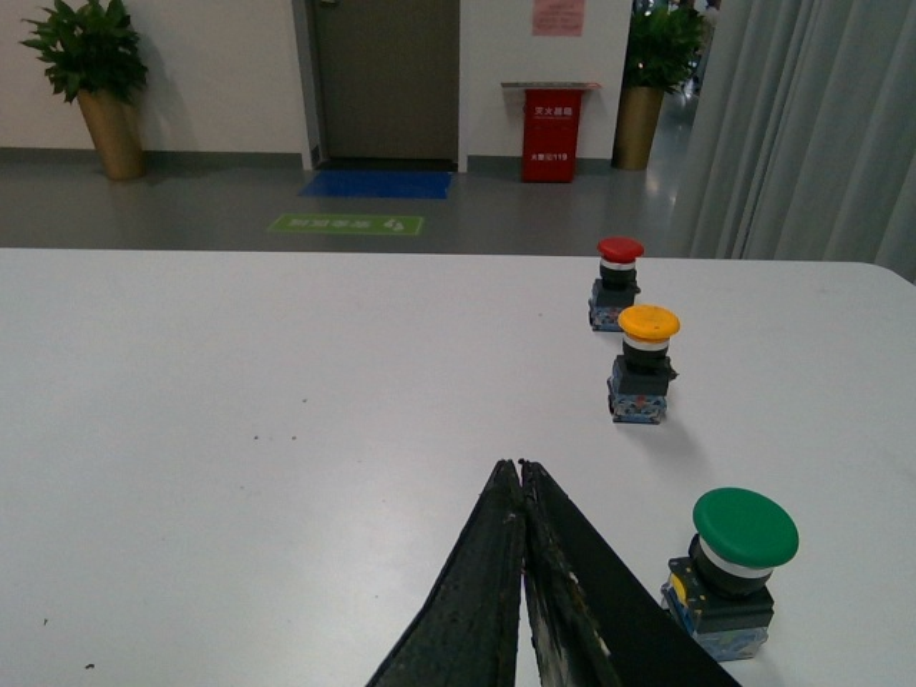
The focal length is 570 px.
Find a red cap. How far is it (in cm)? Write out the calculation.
Position in the image: (619, 249)
Edge pixels: (598, 249), (643, 249)
Span in the image = 643 - 598 = 45 px
Physical span: about 3.5 cm
Depth = focal length * physical span / span in the image = 570 * 3.5 / 45 = 44.3 cm
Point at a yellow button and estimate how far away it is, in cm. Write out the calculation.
Position in the image: (647, 322)
Edge pixels: (619, 323), (679, 323)
Span in the image = 679 - 619 = 60 px
Physical span: about 3.6 cm
Depth = focal length * physical span / span in the image = 570 * 3.6 / 60 = 34.2 cm
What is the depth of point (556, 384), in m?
0.43
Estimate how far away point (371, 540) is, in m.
0.30
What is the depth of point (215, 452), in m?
0.36
